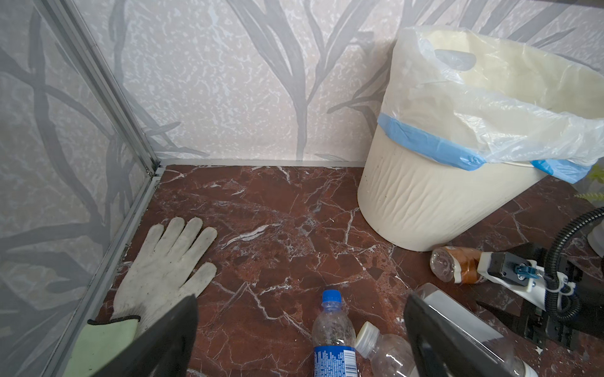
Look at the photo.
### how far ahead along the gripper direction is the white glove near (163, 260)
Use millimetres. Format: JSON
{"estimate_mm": 222}

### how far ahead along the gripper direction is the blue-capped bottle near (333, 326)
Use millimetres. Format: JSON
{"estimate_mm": 120}

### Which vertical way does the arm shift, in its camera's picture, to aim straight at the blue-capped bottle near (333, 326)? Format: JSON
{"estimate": "down"}

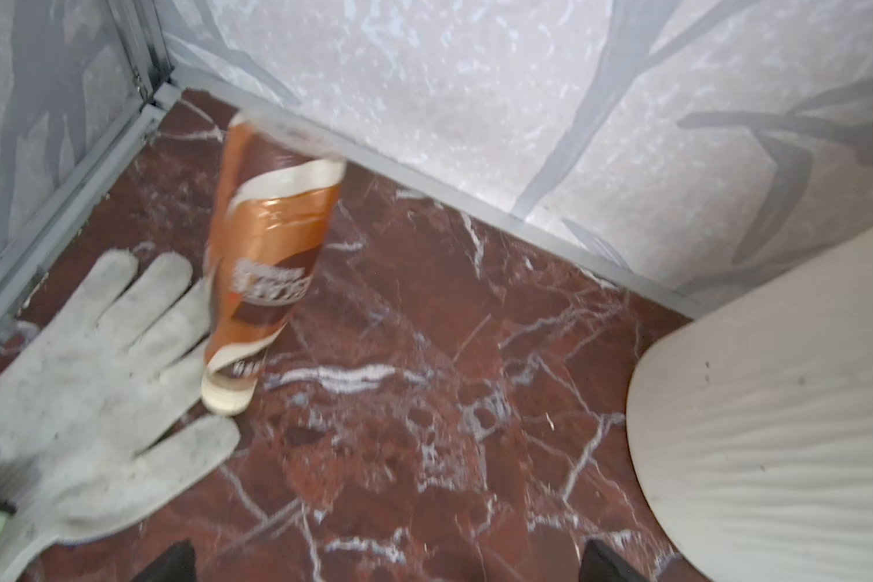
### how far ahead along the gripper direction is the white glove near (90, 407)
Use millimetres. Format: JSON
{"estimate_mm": 146}

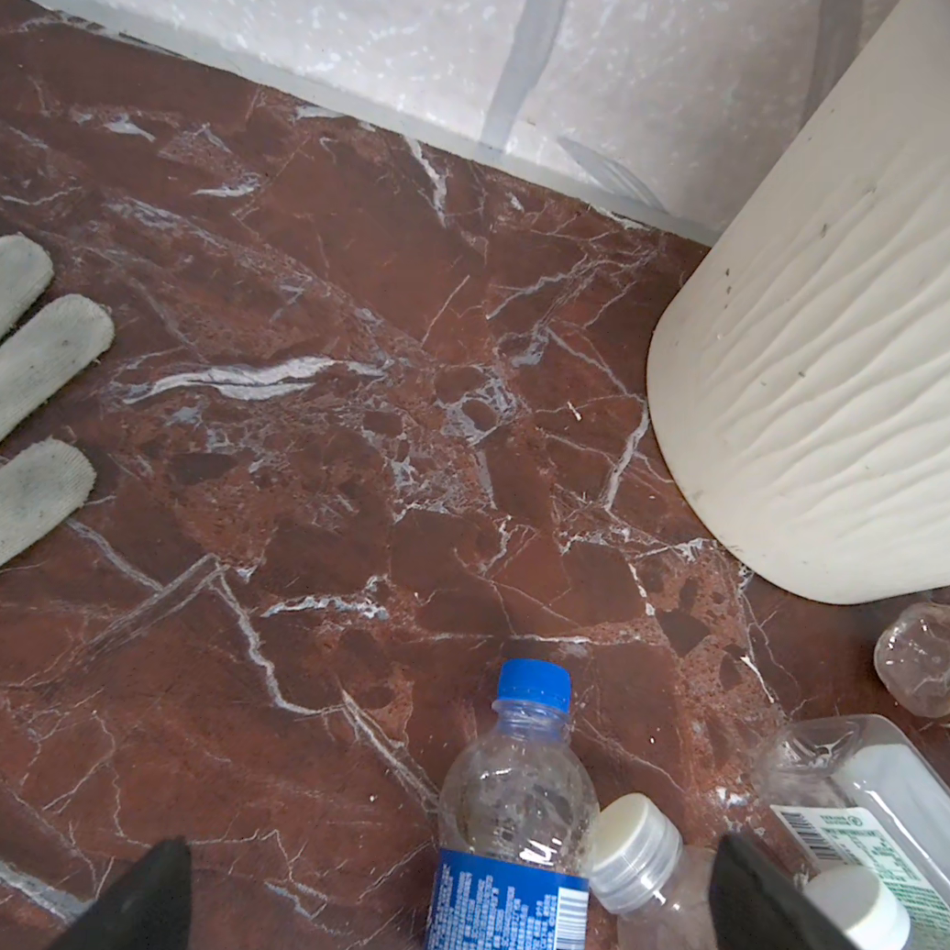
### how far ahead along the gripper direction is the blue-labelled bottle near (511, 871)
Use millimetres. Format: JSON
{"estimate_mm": 77}

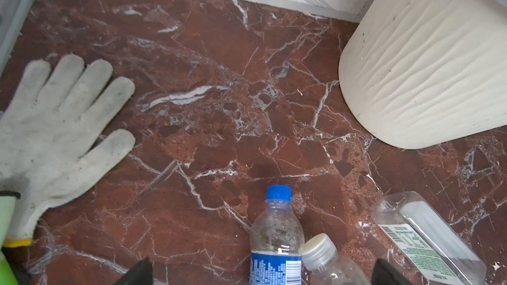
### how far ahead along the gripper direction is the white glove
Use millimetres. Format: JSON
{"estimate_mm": 185}

